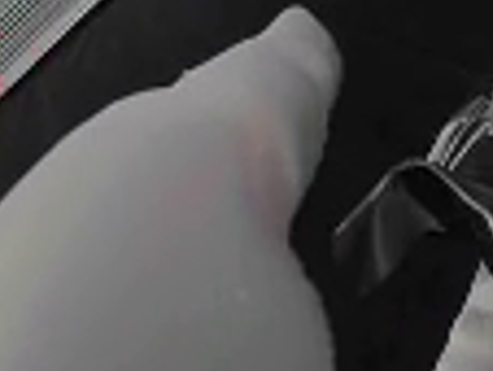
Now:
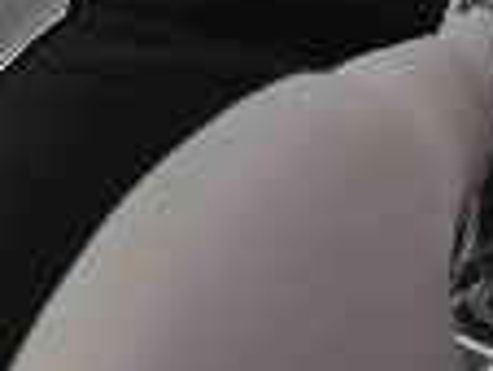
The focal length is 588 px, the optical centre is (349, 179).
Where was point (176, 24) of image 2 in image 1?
out of view
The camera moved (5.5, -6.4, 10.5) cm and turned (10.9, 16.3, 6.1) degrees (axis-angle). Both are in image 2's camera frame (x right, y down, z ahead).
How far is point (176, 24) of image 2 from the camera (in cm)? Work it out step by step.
Same point in image 1: out of view, so can't triangulate
Depth by eye ≈ 139.8 cm
